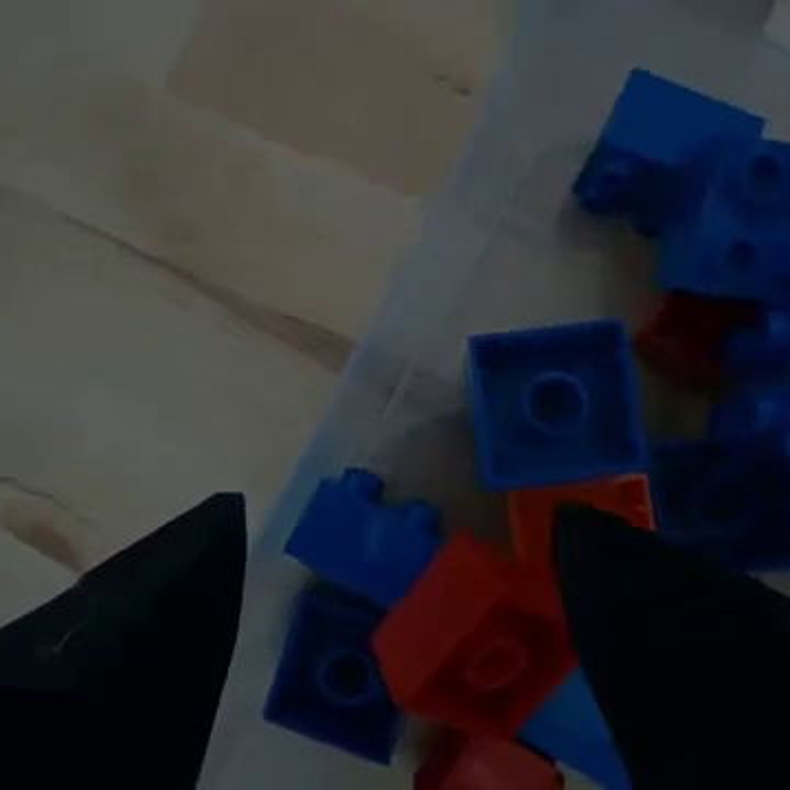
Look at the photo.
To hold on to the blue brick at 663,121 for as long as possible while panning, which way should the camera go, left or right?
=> right
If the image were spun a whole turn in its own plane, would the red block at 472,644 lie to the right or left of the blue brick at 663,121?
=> left
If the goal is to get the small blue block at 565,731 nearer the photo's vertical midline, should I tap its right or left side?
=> right
